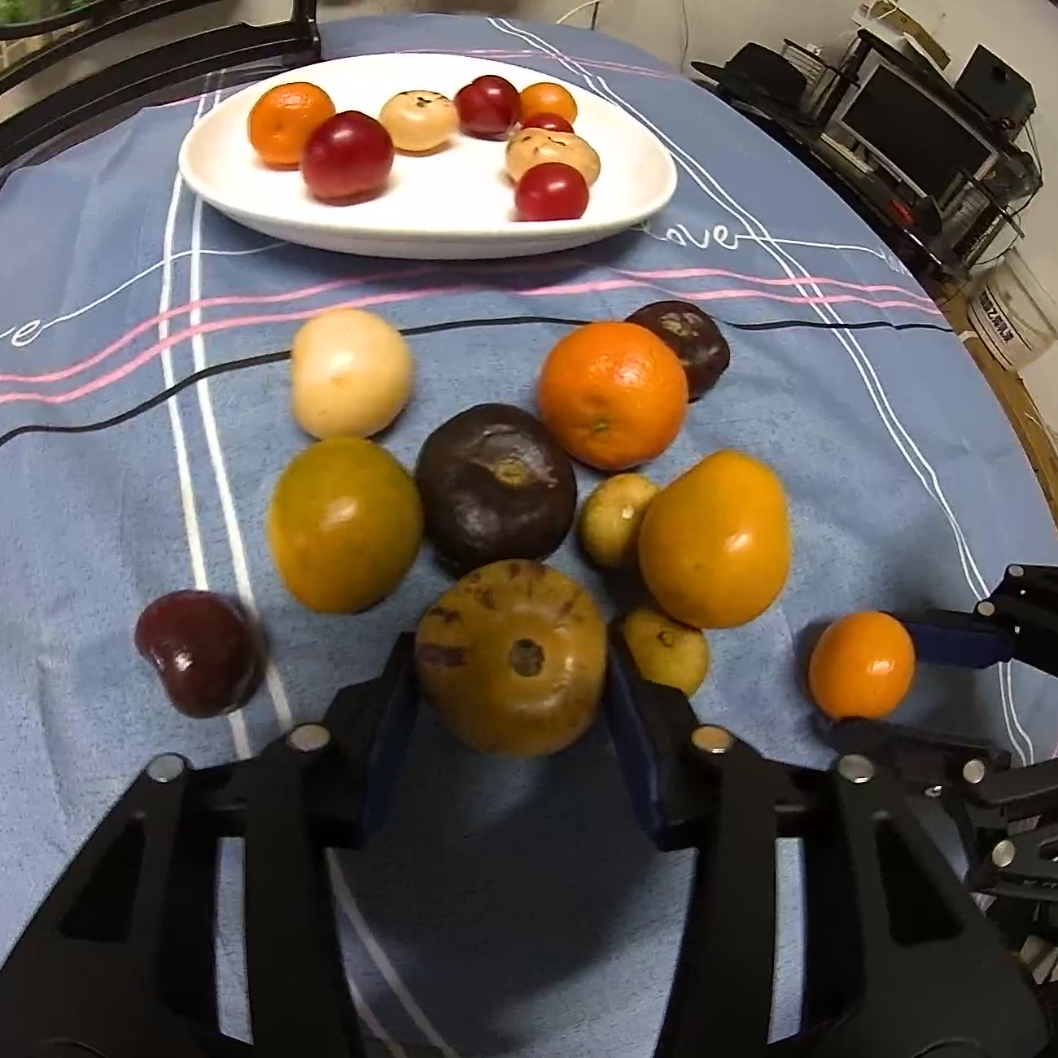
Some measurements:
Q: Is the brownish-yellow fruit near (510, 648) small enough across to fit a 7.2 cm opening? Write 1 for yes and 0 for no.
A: 1
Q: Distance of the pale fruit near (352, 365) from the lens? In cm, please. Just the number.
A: 12.3
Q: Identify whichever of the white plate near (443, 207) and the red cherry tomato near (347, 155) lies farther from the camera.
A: white plate
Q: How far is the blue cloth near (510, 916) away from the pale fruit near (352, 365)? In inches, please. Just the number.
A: 5.9
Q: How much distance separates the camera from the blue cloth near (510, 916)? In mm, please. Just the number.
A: 96
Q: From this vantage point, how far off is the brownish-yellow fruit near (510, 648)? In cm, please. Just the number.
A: 10.1
